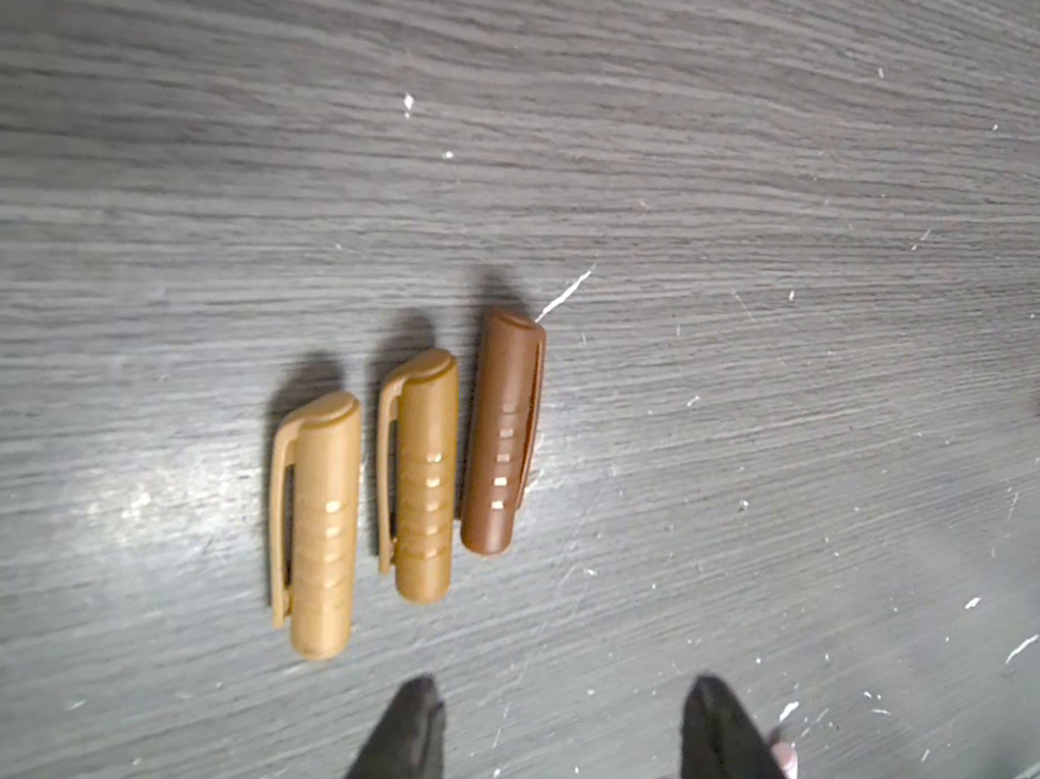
Q: Determine the physical width of the stubby tan plastic pen cap near (313, 475).
A: 1.9 centimeters
Q: What is the longest measurement of the stubby tan plastic pen cap near (313, 475)?
A: 5.7 centimeters
Q: Roughly how far is the brown cap near (420, 390) from the stubby tan plastic pen cap near (313, 475) in the actual scene?
A: 2.6 centimeters
